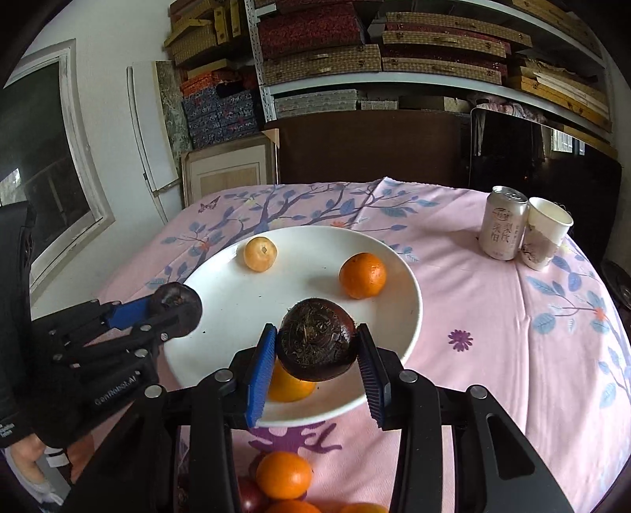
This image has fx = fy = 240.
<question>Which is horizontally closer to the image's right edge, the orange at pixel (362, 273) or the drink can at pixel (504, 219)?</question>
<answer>the drink can</answer>
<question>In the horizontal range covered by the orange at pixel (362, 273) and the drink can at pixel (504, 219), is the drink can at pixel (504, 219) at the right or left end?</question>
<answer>right</answer>
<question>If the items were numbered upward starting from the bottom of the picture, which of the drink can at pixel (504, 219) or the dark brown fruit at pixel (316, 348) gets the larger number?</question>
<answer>the drink can</answer>
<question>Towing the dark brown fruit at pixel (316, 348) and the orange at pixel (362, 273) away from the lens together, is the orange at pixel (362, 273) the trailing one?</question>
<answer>no</answer>
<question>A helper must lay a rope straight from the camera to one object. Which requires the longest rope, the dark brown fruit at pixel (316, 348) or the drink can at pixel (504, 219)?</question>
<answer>the drink can</answer>
